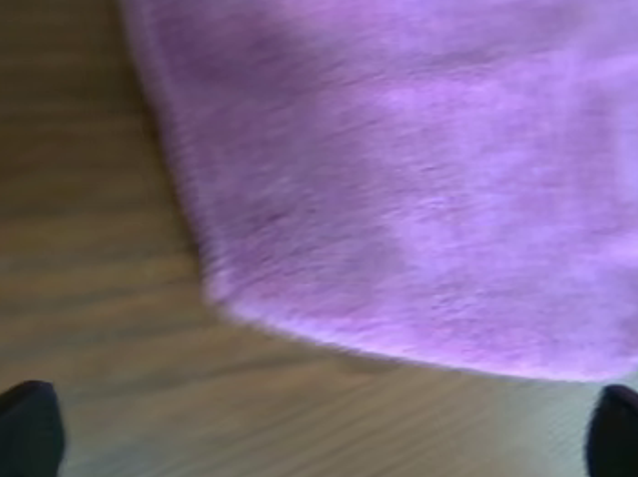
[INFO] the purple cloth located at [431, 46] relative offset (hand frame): Right: 4.0 centimeters, up: 3.0 centimeters, forward: 14.3 centimeters.
